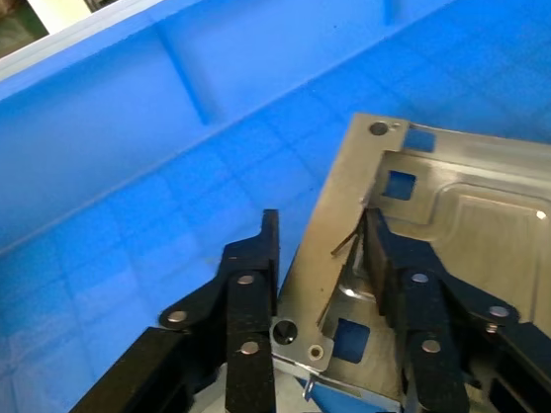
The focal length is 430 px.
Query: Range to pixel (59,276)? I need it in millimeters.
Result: About 229 millimeters.
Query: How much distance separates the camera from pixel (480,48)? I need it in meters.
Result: About 0.256 meters.
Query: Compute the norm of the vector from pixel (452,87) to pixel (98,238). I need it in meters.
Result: About 0.216 meters.
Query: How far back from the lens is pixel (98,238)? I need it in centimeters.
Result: About 23.8 centimeters.
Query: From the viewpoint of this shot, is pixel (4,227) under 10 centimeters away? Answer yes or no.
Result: No.
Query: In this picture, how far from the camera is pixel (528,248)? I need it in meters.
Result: About 0.171 meters.
